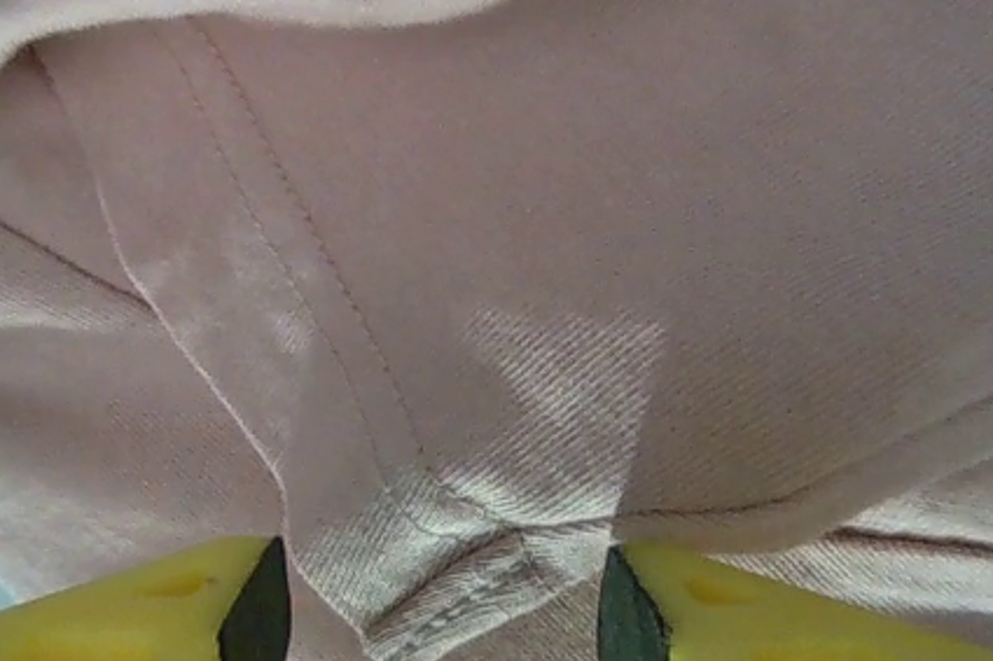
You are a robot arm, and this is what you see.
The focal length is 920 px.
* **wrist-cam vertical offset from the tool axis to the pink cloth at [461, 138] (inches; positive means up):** 1.4
